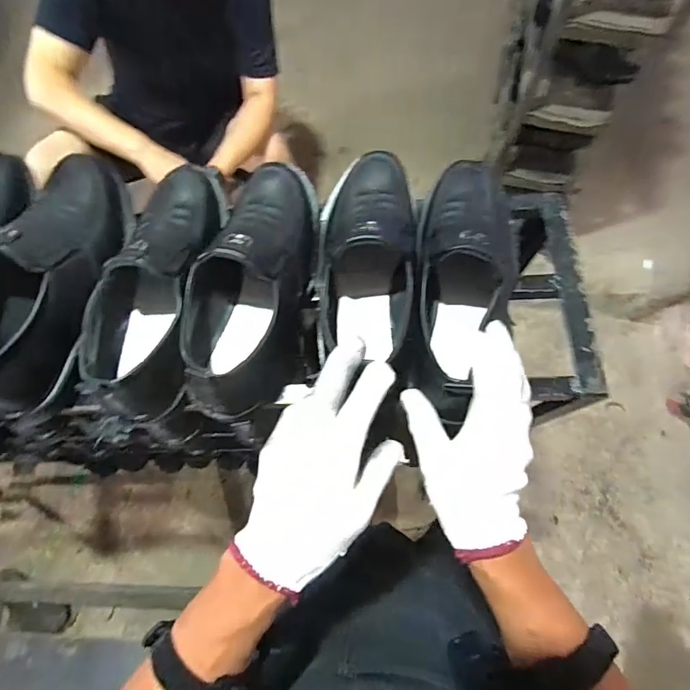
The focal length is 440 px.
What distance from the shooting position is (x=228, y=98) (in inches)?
44.40

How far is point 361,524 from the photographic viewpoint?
343 mm

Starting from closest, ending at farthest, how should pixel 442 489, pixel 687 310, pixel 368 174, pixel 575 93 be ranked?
pixel 442 489, pixel 368 174, pixel 575 93, pixel 687 310

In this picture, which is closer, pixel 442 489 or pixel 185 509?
pixel 442 489

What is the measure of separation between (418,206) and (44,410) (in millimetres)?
433

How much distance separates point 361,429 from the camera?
334 millimetres

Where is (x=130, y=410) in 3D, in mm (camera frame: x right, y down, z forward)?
(-191, 59, 396)

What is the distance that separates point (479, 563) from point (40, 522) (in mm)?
1603

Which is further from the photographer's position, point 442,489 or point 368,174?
point 368,174

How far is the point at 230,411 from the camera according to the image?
417mm

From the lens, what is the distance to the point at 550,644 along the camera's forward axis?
332 mm

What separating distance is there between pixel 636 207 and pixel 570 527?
1.154 metres

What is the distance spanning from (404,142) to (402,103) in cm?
15.7

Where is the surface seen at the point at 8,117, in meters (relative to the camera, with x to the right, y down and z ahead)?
(-1.436, -0.973, 1.897)

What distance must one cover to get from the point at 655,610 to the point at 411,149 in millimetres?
1921

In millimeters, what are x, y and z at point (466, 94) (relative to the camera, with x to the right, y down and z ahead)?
(545, -1127, 1999)

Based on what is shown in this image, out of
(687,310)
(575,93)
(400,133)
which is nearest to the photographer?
(575,93)

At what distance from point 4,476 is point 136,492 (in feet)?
1.391

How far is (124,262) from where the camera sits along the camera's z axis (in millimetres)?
388

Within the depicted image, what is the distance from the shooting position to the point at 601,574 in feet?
4.228

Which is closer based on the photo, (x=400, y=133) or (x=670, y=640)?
(x=670, y=640)

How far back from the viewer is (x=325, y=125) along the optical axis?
2004 mm

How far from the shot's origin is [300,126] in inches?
67.39
